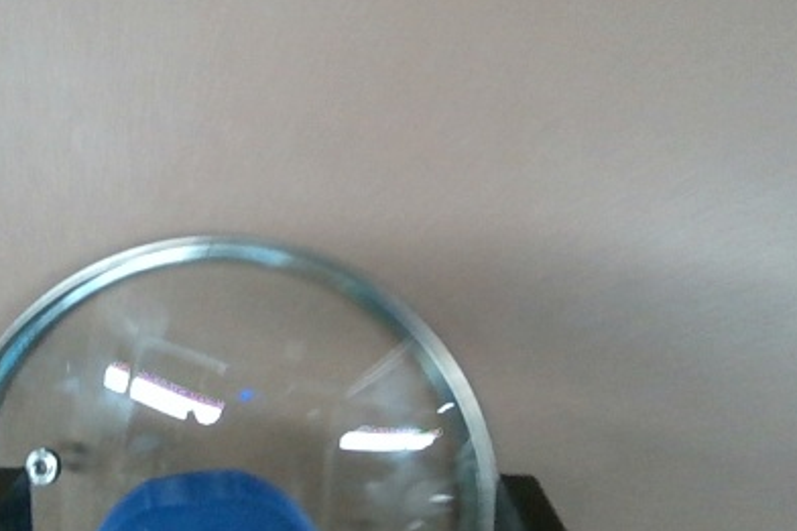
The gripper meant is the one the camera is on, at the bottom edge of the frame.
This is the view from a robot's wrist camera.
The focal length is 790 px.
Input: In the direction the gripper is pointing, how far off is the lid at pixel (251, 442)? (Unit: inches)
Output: 3.6 in ahead.
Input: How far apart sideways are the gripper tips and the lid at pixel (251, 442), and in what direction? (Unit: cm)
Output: For the lid at pixel (251, 442): 1.0 cm to the left.
